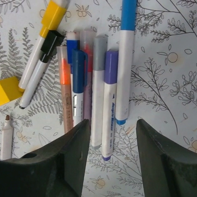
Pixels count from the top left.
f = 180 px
**How far to the side of the end effector does the purple-capped marker located at [109, 102] lie?**
Close to 0.3 cm left.

**How far do I need to slide sideways to line up with the grey-capped marker located at [98, 95]?**
Should be 1.5 cm left.

**Left or right of the claw is the yellow cube located at [4, 90]?**
Left, I think.

**Along the approach direction, how far must the gripper still advance to reach the purple-capped marker located at [109, 102]?**
3.4 cm along the approach axis.

